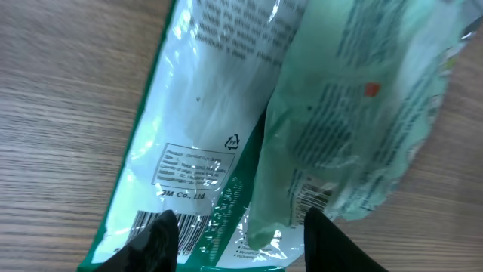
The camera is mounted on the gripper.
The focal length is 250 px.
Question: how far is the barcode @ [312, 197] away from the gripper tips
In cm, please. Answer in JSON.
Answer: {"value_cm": 3.5}

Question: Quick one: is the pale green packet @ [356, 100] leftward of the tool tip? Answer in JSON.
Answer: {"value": false}

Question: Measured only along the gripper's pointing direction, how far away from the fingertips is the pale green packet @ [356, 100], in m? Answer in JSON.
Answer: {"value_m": 0.016}

